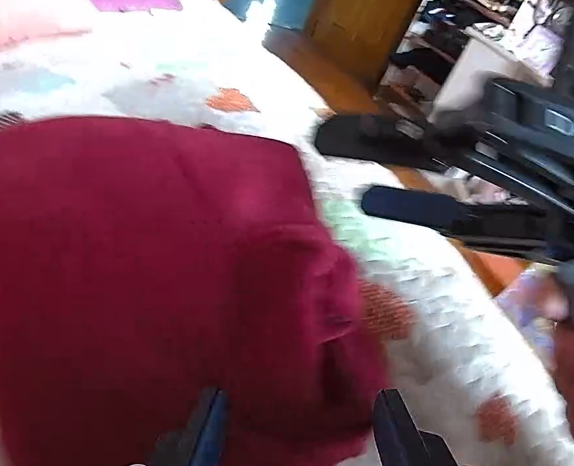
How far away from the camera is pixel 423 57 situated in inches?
77.07

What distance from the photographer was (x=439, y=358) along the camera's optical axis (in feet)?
0.92

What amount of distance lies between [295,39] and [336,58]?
1.410 ft

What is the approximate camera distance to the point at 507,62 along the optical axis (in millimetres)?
1295

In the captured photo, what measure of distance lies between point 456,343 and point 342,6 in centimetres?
297.2

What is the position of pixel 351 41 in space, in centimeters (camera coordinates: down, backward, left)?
(-137.6, -262.9, -43.9)

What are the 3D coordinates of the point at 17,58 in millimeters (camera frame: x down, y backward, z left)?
(-255, -428, 361)

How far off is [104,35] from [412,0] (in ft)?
7.12

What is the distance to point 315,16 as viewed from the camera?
9.602 ft

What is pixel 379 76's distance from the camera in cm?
244.3

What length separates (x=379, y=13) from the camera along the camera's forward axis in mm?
2368

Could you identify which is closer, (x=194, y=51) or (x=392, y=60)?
(x=194, y=51)

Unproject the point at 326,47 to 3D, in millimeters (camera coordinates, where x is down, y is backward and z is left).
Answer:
(-1430, -2861, -288)

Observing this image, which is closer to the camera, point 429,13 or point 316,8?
point 429,13

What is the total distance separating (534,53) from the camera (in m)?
1.43

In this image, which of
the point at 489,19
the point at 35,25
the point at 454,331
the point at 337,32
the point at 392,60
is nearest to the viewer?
the point at 454,331

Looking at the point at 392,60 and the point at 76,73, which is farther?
the point at 392,60

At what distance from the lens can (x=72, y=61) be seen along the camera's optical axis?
0.47m

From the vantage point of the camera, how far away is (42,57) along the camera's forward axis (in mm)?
455

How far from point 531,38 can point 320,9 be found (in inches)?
73.28

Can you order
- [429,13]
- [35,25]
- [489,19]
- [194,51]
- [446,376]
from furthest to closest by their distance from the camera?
[429,13] > [489,19] > [194,51] > [35,25] > [446,376]

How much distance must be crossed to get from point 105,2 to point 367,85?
218.8cm

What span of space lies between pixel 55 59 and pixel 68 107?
15.6cm
